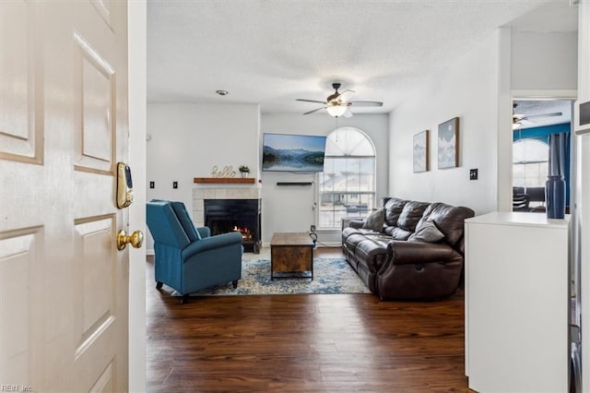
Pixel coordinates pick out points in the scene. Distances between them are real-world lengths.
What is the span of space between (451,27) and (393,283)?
2631mm

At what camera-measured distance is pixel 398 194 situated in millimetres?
5441

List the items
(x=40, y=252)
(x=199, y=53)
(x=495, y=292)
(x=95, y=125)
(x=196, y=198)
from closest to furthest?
(x=40, y=252), (x=95, y=125), (x=495, y=292), (x=199, y=53), (x=196, y=198)

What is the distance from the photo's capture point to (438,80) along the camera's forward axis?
13.0ft

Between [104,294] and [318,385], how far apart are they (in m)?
1.49

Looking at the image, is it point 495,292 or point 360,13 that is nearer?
point 495,292

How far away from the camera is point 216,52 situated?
3252 mm

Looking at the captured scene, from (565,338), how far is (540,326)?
10 centimetres

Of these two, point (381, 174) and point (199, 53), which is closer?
point (199, 53)

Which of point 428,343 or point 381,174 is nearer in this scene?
point 428,343

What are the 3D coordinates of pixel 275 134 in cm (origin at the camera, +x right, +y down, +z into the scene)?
(-40, -127, 570)

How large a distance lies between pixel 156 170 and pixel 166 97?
53.0 inches

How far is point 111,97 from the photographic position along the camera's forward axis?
77 centimetres

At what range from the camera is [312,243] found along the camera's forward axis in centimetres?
362

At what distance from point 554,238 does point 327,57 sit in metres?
2.88

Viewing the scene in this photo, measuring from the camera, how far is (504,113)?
2.79 metres

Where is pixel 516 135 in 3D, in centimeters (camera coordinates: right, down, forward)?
(569, -157, 718)

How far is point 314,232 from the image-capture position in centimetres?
550

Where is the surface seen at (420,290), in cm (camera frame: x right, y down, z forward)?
(132, 98, 293)

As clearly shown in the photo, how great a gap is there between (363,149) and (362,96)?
1431 millimetres

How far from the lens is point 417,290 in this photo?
2926mm

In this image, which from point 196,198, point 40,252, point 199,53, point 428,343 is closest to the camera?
point 40,252

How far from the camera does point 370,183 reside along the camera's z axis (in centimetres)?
608
